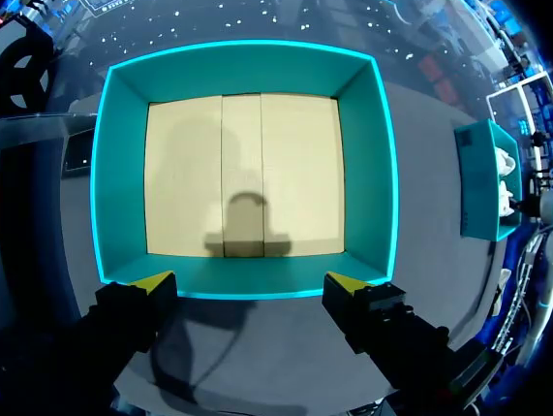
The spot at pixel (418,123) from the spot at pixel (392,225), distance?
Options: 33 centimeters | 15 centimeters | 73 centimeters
33 centimeters
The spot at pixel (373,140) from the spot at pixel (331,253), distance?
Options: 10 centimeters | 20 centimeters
20 centimeters
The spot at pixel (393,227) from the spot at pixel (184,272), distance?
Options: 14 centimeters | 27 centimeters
27 centimeters
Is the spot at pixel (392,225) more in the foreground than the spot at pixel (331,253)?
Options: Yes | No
Yes
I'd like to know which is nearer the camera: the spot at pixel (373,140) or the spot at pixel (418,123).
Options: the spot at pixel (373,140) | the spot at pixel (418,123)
the spot at pixel (373,140)
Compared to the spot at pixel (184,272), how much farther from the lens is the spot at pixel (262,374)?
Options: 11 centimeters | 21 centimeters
11 centimeters
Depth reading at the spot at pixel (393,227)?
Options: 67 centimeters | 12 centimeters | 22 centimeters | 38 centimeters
22 centimeters
